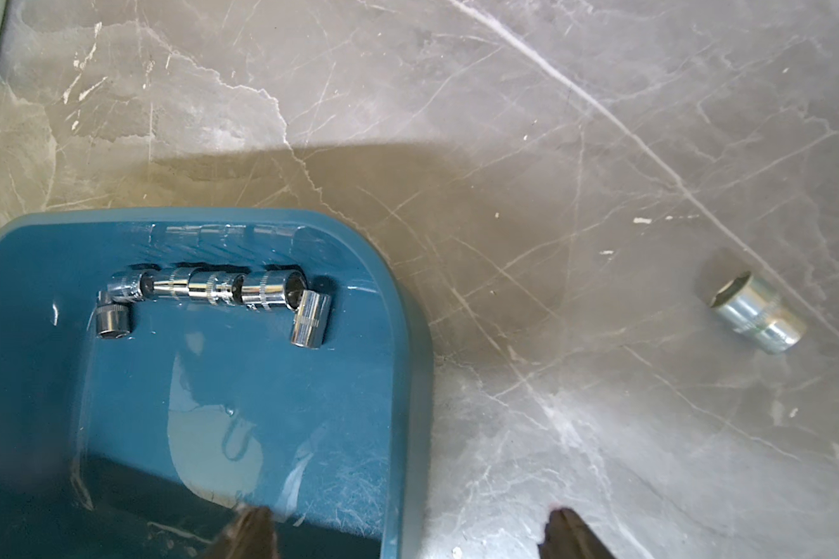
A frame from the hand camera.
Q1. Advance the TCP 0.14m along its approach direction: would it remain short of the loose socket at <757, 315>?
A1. no

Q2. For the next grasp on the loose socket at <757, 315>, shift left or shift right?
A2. right

